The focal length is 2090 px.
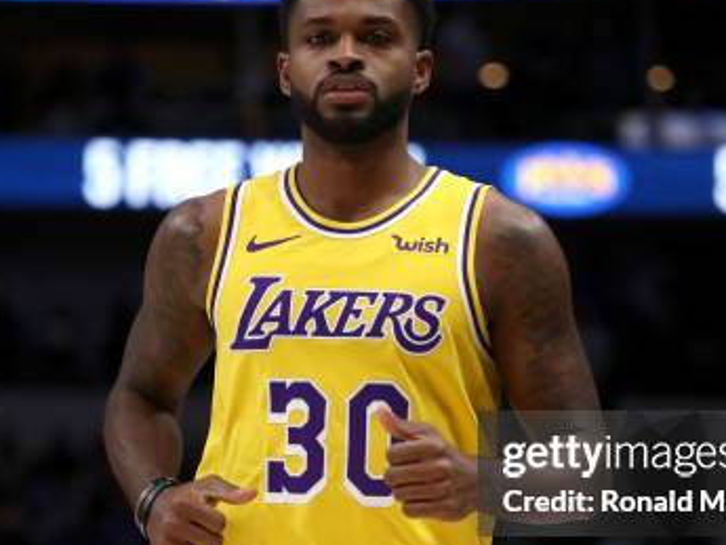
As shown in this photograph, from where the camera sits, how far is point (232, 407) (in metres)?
4.04

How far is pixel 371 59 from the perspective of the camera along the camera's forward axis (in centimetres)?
406

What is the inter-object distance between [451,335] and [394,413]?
0.19 m

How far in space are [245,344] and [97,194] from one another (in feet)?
38.4

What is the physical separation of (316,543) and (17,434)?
1508 cm

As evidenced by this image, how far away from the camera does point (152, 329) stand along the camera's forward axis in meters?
4.30

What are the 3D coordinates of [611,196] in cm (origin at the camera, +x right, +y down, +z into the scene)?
(183, -56, 1541)

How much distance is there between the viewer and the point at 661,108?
1766 cm

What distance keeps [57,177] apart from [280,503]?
39.2ft

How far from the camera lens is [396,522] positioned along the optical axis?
396 cm

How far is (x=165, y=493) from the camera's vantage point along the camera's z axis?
158 inches

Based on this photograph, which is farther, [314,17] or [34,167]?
[34,167]

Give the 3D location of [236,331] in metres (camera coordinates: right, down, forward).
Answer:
(-0.25, 0.11, 4.05)

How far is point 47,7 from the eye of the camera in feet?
66.3

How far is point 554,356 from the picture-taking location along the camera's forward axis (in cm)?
406

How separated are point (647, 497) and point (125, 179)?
38.7 ft

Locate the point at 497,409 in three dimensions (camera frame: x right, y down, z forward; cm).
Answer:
(26, 27, 409)

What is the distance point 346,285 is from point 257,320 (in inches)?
7.3

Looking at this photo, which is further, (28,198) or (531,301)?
(28,198)

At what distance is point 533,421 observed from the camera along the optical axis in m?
3.97
